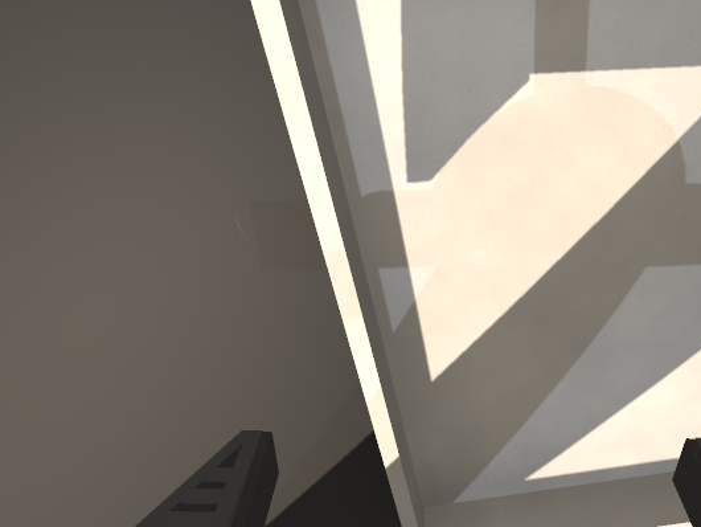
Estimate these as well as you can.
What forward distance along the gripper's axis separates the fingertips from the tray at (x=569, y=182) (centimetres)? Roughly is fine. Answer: Around 8 cm
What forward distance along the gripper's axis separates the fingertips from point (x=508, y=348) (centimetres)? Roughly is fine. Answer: Around 8 cm
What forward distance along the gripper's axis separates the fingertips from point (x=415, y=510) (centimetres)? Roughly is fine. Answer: Around 6 cm
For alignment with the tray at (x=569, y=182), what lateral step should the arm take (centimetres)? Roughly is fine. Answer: Right: 4 cm
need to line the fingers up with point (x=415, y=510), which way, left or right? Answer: Left
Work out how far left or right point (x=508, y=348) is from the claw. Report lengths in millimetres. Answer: Right: 21 mm
